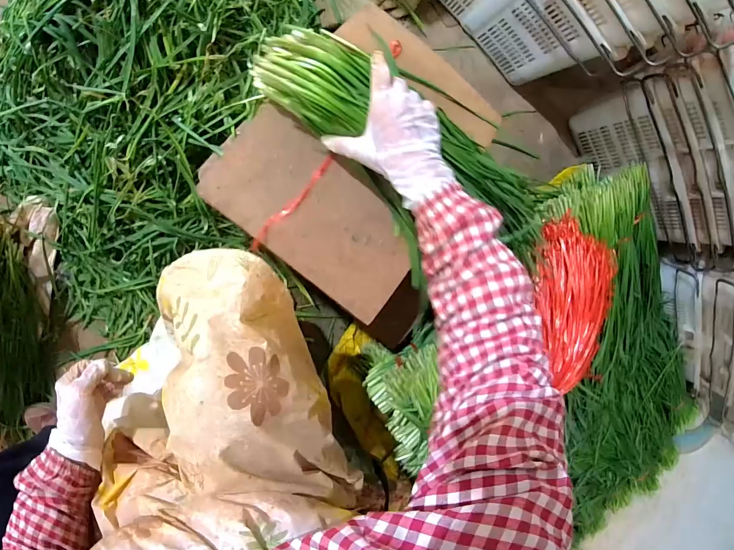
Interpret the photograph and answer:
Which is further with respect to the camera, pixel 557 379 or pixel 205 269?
pixel 557 379

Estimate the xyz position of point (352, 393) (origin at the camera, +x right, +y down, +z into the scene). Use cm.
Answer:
(-2.3, 24.2, 73.5)

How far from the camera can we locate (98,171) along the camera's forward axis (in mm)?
449

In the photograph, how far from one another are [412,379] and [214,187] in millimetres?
389

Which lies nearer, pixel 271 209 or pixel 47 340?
pixel 271 209

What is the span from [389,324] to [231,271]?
376 mm

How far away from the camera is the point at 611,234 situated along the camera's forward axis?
0.685m

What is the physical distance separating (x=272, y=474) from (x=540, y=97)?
1176 millimetres

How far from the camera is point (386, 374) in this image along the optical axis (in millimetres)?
605

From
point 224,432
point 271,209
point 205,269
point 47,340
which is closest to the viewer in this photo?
point 224,432

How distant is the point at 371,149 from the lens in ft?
1.179

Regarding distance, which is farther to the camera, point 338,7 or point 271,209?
point 338,7

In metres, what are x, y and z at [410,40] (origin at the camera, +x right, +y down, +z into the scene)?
(0.078, -0.322, 0.442)

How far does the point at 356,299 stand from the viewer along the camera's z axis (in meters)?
0.453

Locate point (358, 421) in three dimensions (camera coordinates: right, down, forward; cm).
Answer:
(-0.7, 31.4, 75.3)

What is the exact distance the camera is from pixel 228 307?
10.63 inches

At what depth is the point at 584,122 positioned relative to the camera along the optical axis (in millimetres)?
865

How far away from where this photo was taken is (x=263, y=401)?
0.267 m

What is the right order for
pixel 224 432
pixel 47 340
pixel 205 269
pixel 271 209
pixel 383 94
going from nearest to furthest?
1. pixel 224 432
2. pixel 205 269
3. pixel 383 94
4. pixel 271 209
5. pixel 47 340

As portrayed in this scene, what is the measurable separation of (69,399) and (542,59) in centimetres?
104.1

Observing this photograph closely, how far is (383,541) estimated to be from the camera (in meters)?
0.190

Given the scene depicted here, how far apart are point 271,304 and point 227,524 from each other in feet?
0.626

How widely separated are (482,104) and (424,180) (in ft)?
0.811
